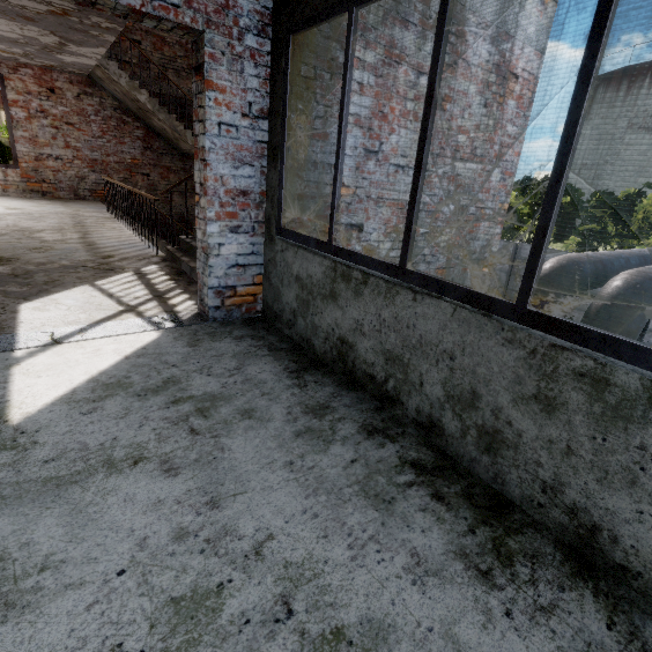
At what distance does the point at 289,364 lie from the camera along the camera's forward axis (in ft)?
9.15

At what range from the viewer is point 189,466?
1791 millimetres

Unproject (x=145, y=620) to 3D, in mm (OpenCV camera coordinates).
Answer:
(-551, 898, 1203)

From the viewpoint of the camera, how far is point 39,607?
1219 millimetres

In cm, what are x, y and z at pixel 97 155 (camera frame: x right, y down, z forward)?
(-652, -492, 1074)

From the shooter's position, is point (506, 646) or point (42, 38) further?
point (42, 38)

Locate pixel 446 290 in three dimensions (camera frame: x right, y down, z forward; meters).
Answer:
(0.62, -0.18, 1.86)

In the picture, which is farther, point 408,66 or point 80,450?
point 408,66

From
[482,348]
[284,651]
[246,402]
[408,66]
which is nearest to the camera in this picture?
[284,651]

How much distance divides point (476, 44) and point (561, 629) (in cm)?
513

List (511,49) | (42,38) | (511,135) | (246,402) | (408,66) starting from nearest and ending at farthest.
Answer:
(246,402)
(408,66)
(511,49)
(511,135)
(42,38)

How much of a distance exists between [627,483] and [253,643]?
1.38 meters

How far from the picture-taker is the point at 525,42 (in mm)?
4444

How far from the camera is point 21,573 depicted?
4.29 feet

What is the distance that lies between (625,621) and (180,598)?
1.51 meters

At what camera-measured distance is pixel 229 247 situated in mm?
3241

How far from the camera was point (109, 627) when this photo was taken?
1.18 m

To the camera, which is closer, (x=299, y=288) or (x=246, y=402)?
(x=246, y=402)

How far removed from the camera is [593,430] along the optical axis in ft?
4.58

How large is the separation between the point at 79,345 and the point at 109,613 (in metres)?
2.09

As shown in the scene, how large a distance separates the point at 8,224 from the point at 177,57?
7.68 m

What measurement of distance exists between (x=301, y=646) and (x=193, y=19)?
346cm

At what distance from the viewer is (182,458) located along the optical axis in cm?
184
